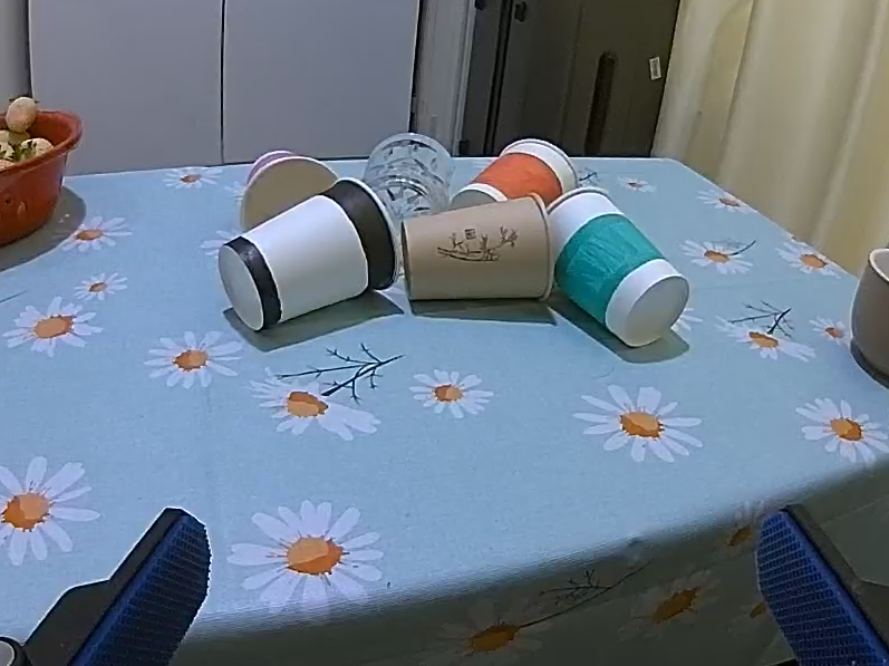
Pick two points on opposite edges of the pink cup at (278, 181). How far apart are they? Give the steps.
Real size ≈ 5.8 cm
Edges: (241, 201), (318, 161)
Size in pixels = √((318 − 241)² + (201 − 161)²) = 87 px
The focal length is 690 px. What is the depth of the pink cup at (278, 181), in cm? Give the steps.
Depth = focal length × real size ÷ size in pixels = 690 × 5.8 ÷ 87 = 46.0 cm
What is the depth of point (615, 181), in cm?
70.3
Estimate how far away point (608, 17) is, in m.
1.300
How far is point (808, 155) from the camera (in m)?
1.145
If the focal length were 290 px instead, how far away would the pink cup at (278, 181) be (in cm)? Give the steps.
Depth = focal length × real size ÷ size in pixels = 290 × 5.8 ÷ 87 = 19.3 cm
